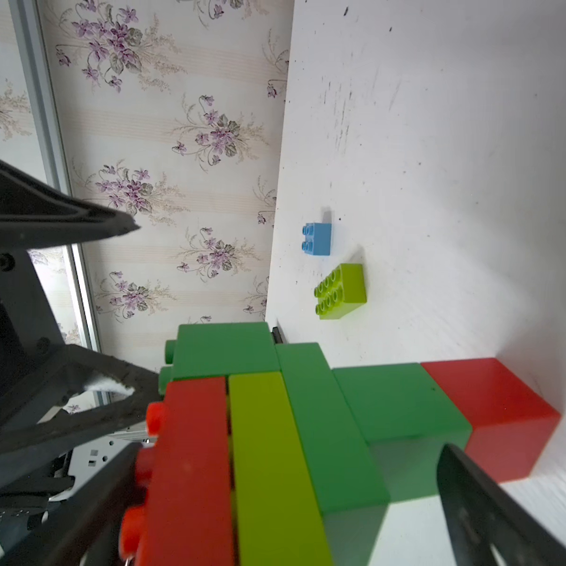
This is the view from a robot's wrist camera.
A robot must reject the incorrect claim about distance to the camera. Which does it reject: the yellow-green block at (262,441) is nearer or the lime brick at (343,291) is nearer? The lime brick is nearer
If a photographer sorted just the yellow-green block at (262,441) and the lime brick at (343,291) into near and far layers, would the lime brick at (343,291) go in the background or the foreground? The background
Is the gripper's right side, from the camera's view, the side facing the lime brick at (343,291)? Yes
